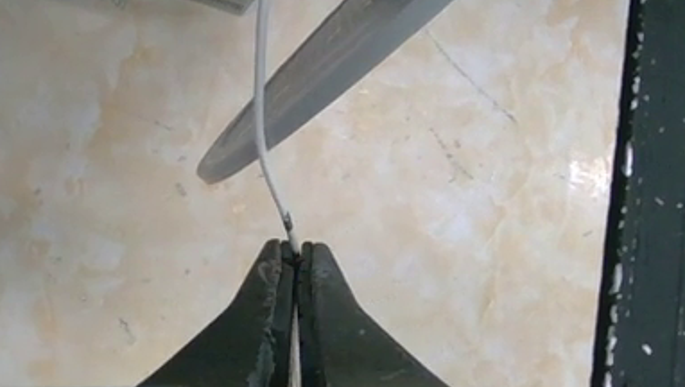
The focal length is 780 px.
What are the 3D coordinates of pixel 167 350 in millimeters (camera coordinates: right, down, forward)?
(-73, 65, 319)

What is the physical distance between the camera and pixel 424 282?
1.206 ft

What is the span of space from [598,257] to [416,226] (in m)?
0.104

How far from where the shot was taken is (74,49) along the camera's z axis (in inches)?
12.47

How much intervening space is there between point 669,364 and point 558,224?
0.312ft

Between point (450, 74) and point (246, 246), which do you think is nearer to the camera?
point (246, 246)

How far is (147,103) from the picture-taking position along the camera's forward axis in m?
0.327

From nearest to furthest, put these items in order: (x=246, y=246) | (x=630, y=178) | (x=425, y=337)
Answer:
1. (x=246, y=246)
2. (x=425, y=337)
3. (x=630, y=178)

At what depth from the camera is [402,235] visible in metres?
0.366

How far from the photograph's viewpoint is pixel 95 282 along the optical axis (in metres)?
0.311

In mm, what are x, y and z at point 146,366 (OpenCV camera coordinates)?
(-81, 70, 315)

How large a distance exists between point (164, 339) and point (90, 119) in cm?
9.6

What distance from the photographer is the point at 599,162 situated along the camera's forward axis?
1.359 ft

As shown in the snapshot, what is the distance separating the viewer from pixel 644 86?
429mm

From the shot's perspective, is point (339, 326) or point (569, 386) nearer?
point (339, 326)

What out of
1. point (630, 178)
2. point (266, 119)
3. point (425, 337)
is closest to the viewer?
point (266, 119)

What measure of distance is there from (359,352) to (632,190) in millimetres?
358

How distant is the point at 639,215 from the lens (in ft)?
1.369

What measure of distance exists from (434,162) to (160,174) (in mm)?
132

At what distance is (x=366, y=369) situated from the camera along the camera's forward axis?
8.7 cm

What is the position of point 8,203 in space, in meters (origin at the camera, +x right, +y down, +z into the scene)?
(-0.133, 0.004, 0.301)

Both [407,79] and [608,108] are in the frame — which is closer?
[407,79]

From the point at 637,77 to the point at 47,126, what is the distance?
1.007 ft
